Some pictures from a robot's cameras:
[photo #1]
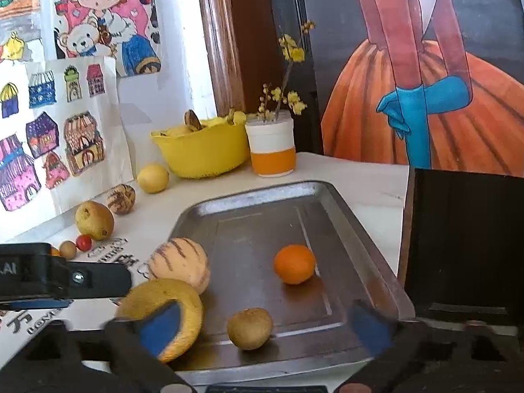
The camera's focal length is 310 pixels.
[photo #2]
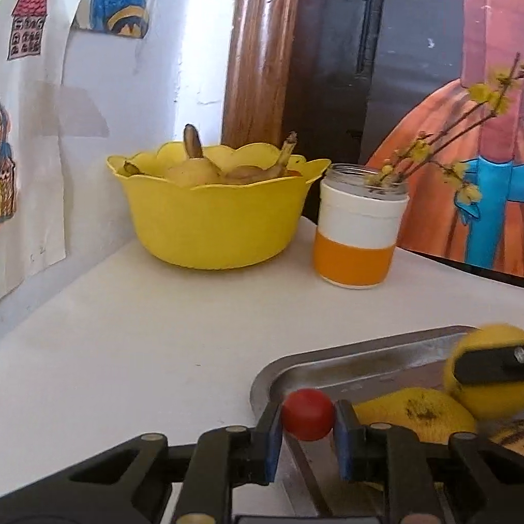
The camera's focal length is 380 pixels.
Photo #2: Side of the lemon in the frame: right.
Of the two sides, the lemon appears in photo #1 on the left.
